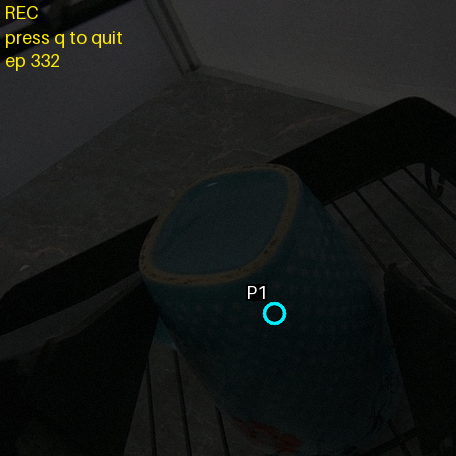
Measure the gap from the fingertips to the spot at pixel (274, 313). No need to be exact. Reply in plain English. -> Straight-line range from the fingertips to the spot at pixel (274, 313): 4 cm.
